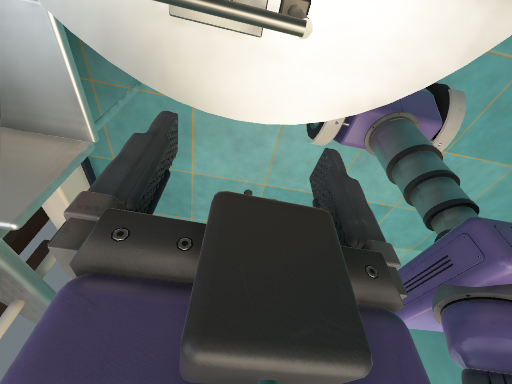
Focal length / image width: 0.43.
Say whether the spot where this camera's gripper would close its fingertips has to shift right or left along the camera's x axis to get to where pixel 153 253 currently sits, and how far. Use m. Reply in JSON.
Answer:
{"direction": "left", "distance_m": 0.024}

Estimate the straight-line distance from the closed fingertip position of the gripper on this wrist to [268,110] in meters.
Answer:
0.325

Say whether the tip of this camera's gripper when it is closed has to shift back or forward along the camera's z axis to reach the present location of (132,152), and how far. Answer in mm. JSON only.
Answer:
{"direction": "back", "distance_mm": 52}

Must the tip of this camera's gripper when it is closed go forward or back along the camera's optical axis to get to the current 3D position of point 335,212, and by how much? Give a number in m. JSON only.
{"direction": "back", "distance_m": 0.032}

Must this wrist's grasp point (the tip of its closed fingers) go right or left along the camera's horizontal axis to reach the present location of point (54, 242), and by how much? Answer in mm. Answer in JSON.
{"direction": "left", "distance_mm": 57}

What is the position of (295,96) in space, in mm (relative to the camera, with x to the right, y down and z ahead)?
(74, -178, 432)

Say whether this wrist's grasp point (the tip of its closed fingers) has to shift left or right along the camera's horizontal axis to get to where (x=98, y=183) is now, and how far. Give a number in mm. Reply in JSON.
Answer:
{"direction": "left", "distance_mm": 56}

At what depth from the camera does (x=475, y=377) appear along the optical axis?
1.045 feet

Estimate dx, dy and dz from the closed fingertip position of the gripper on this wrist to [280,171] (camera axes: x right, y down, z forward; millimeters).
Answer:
(166, -107, 1373)

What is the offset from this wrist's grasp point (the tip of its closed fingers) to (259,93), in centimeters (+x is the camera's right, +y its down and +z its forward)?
(1.0, -15.4, 27.4)

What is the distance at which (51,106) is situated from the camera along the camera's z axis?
2.439ft

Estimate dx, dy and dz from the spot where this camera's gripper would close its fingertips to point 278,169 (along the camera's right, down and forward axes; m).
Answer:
(0.152, -0.119, 1.362)

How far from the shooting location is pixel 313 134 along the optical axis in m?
1.024

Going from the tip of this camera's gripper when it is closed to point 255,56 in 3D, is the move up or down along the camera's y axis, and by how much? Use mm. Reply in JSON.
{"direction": "up", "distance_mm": 198}

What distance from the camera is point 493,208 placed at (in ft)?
5.645

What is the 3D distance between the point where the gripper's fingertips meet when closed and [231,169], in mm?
1387

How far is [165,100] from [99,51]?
88.8cm

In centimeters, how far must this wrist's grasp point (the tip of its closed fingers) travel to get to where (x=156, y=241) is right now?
10.2

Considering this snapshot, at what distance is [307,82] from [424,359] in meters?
3.361

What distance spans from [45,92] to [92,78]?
0.530m
